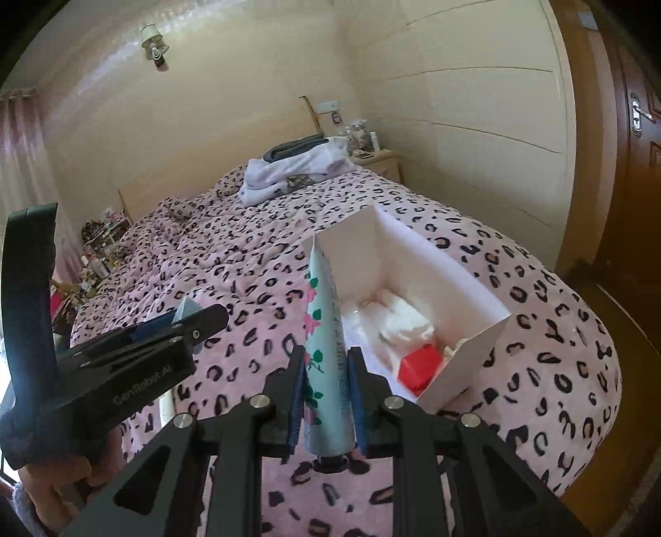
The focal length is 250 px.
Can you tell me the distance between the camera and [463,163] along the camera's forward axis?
1.025 meters

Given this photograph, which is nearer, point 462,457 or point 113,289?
point 462,457

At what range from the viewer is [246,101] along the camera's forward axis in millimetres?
1449

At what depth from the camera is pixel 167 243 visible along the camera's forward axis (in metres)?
0.988

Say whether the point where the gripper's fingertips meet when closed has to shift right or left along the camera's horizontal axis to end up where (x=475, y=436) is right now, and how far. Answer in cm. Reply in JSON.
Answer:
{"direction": "right", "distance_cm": 4.2}

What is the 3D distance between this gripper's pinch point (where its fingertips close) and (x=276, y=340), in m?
0.293

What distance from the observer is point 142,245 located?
39.84 inches

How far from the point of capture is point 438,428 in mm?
64

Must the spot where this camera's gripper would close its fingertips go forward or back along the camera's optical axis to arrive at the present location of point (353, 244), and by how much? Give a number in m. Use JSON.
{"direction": "forward", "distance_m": 0.178}

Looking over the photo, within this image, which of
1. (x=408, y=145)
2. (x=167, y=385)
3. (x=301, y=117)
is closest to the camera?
(x=167, y=385)

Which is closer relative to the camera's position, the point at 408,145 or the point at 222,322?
the point at 222,322

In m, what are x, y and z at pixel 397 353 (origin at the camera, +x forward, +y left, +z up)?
(0.325, -0.098, -0.094)

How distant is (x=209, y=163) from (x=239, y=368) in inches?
68.46

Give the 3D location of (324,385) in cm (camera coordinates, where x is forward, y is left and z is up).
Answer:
(9.5, 0.0, -4.0)

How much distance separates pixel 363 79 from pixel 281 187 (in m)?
1.298

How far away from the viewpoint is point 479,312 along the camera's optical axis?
19.1cm

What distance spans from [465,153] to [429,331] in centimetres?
111.8

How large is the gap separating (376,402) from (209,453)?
5.7cm

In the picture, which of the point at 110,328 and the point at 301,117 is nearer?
the point at 110,328

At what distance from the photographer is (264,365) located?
385 millimetres

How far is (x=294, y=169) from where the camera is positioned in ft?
3.325

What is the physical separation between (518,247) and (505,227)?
0.695 m

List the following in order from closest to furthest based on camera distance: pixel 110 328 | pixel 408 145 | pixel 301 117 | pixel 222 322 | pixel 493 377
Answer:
pixel 222 322 → pixel 493 377 → pixel 110 328 → pixel 408 145 → pixel 301 117

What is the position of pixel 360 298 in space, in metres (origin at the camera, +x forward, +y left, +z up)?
(0.377, -0.053, -0.020)

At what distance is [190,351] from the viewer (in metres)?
0.108

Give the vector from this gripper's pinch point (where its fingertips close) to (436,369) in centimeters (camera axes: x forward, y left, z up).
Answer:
(13.6, -12.9, -6.3)
